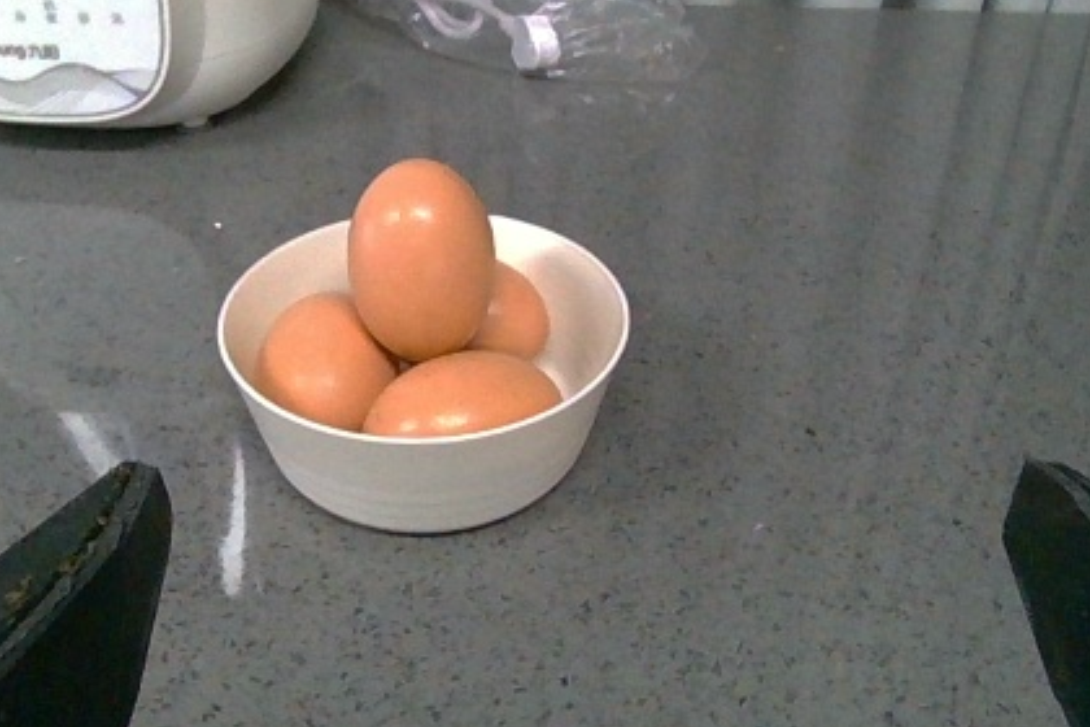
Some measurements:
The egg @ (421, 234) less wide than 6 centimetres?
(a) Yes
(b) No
a
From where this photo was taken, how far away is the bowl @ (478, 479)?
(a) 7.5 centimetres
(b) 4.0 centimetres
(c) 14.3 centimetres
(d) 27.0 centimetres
d
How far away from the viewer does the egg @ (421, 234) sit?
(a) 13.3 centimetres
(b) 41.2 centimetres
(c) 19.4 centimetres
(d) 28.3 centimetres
d
